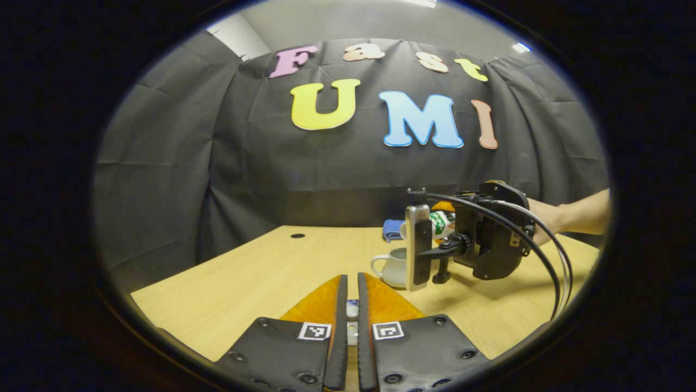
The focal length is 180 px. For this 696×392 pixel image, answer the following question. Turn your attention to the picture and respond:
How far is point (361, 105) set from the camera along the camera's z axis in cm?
67.8

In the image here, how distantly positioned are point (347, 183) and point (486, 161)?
71.3 cm

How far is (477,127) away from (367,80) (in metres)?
0.620

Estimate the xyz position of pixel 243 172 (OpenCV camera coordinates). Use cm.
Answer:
(-51.0, -15.2, 71.5)

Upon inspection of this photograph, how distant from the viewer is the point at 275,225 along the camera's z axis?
80.5 cm

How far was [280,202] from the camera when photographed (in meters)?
0.764

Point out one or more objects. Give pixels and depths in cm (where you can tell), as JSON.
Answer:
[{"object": "blue coaster", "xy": [392, 229], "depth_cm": 61.4}, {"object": "teapot lid", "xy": [352, 308]}, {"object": "bottle", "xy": [442, 222]}]

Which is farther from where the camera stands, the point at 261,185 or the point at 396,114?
the point at 261,185

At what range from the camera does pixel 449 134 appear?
0.649m

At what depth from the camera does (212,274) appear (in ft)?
0.969

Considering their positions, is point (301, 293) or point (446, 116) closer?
point (301, 293)

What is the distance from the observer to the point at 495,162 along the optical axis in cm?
64.4

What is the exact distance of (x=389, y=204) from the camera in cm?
73.1

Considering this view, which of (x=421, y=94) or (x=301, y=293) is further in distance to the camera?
(x=421, y=94)

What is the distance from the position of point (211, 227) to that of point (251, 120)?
663 millimetres

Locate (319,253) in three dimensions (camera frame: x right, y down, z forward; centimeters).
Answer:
(-8.7, 17.9, 48.4)

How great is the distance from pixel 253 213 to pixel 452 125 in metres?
1.081

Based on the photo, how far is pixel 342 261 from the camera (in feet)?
1.434
